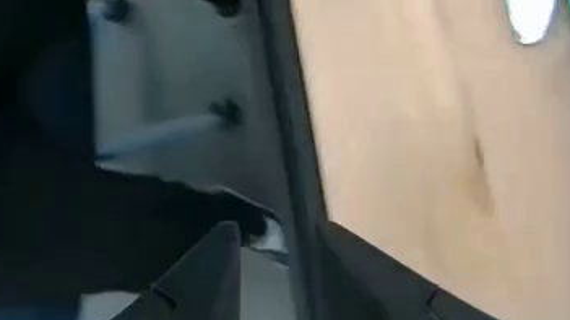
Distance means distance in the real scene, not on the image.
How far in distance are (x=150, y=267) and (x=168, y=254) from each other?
1.01 inches

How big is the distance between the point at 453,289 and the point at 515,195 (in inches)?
1.52

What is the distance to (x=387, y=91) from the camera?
0.197m

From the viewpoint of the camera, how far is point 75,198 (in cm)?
55.8

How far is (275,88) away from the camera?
0.211 metres

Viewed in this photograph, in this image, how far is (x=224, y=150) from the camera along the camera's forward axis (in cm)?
101.9

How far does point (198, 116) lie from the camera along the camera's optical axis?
102.9 centimetres

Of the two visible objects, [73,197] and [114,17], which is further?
[114,17]

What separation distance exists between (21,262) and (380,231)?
466 mm

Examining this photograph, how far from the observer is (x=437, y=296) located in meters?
0.075

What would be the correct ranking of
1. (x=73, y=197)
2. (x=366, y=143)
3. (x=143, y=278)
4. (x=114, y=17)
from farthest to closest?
1. (x=114, y=17)
2. (x=143, y=278)
3. (x=73, y=197)
4. (x=366, y=143)

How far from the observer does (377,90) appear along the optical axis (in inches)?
7.82

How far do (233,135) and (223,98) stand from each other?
0.249 ft

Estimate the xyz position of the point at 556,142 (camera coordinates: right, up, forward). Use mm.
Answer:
(87, 6, 179)

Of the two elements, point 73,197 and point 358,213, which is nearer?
point 358,213

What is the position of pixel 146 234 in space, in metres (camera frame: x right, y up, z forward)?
(-0.161, -0.087, 0.602)

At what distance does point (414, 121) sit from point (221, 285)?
0.134 metres

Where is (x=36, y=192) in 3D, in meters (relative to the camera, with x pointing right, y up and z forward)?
(-0.260, -0.034, 0.528)

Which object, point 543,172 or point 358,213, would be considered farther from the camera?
point 358,213

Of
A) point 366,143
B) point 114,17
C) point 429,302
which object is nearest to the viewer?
point 429,302

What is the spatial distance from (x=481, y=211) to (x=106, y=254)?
48.2 cm

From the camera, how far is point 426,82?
0.193m

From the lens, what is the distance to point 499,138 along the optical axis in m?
0.185
